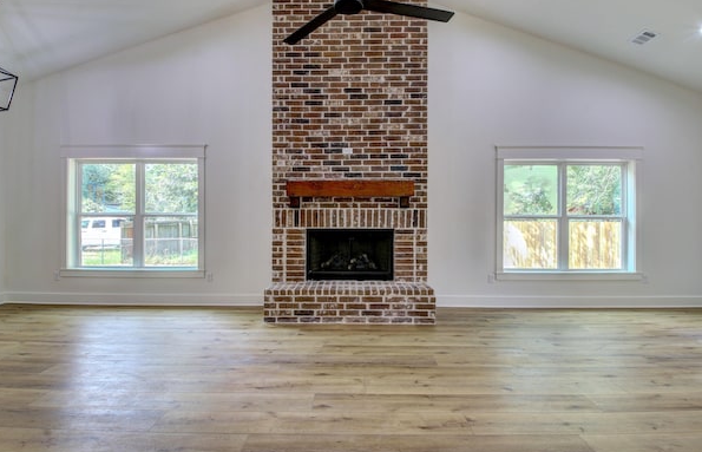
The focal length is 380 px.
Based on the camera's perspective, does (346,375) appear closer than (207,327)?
Yes

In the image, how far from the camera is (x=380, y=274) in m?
4.50

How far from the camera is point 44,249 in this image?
4872 mm

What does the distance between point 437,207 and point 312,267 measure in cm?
173

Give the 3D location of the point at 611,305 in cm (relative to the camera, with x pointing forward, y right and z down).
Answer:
(475, 326, 99)

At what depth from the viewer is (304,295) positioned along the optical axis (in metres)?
4.03

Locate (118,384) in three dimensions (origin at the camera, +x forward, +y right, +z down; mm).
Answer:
(2557, -1551, 1054)

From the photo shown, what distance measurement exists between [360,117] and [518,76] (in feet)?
6.93

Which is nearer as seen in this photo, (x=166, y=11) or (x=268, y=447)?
(x=268, y=447)

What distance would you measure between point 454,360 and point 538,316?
1.87m

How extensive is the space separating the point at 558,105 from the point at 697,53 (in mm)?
1344

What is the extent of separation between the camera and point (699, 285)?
476cm

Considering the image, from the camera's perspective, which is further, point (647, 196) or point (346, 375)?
point (647, 196)

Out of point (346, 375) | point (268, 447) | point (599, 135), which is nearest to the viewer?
point (268, 447)

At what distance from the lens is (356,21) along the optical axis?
4389 mm

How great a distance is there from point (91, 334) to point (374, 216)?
3.05 metres

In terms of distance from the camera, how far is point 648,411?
2222 millimetres

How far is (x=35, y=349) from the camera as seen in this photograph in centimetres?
319

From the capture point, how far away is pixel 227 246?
4.81 meters

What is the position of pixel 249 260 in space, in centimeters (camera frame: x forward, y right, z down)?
(481, -128, 43)

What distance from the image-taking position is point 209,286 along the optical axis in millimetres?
4827

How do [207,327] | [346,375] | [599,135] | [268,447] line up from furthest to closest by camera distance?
[599,135]
[207,327]
[346,375]
[268,447]

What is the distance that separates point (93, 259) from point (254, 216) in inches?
86.7
